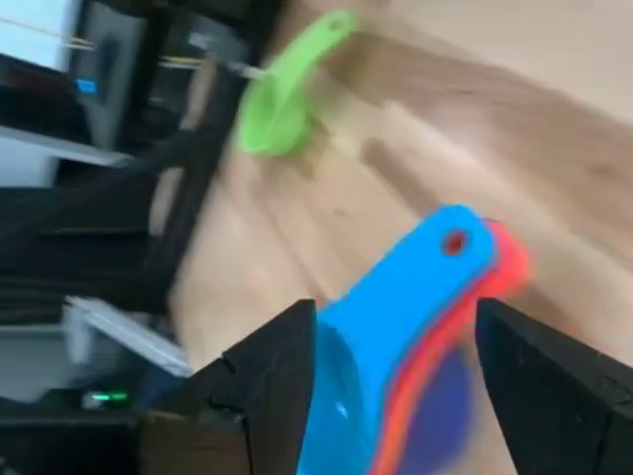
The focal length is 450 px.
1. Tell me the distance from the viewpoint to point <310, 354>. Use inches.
Maybe 4 in.
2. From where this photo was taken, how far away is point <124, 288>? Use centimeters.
About 57 cm.
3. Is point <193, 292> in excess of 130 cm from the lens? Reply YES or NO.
NO
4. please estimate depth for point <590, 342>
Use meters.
Maybe 0.16 m.
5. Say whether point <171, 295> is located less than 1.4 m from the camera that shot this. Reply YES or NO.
YES
